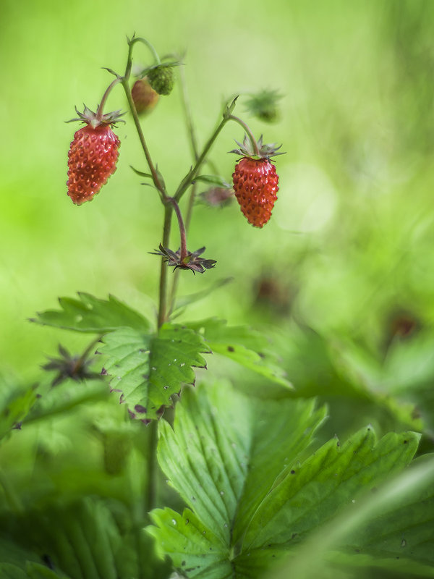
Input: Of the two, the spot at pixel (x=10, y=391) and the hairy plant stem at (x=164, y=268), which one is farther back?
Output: The spot at pixel (x=10, y=391)
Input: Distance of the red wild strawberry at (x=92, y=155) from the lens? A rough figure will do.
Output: 13 cm
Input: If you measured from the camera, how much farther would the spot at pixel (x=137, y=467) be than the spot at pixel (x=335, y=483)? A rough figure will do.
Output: 5 cm
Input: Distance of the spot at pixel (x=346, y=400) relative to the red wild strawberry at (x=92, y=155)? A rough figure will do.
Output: 10 cm
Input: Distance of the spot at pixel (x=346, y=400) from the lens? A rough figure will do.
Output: 19 cm
